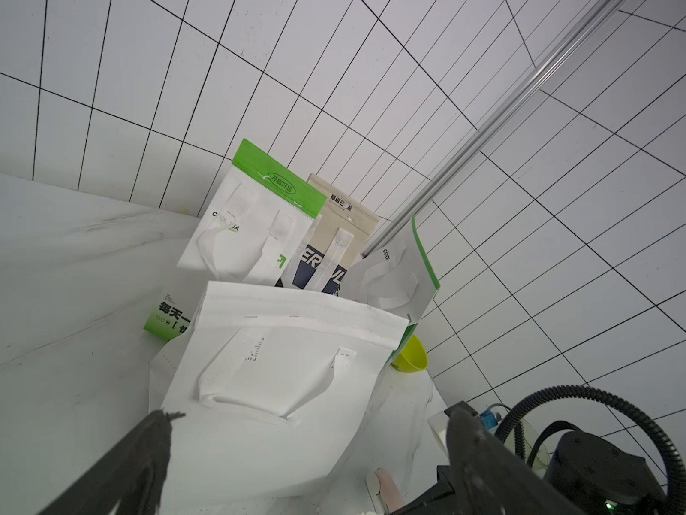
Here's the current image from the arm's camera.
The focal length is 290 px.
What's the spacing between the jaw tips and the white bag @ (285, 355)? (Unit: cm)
18.2 cm
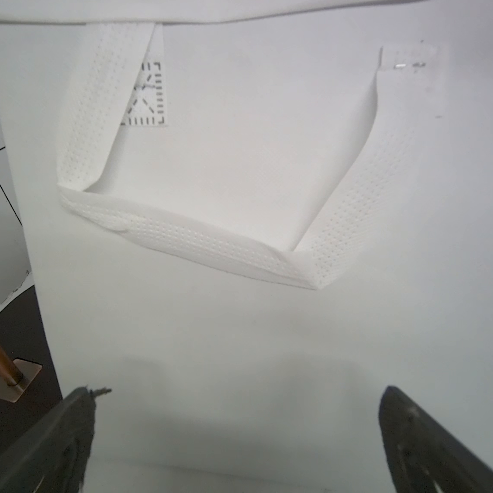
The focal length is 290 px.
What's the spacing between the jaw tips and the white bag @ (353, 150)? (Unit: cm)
9.2 cm
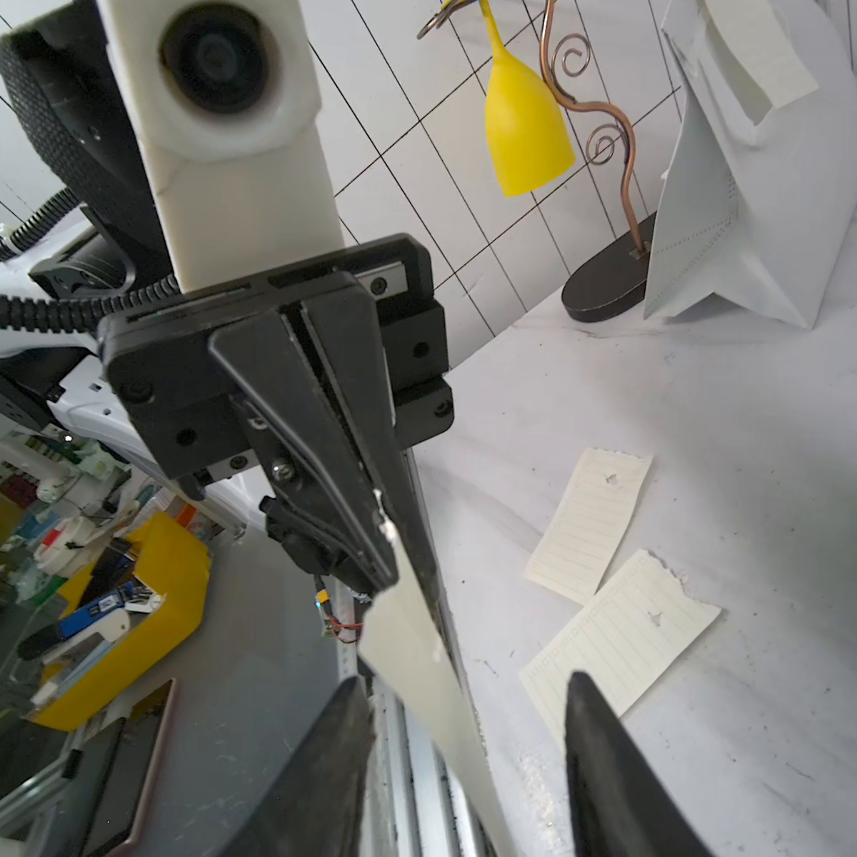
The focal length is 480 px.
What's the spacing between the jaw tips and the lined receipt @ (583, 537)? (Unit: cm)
31.9 cm
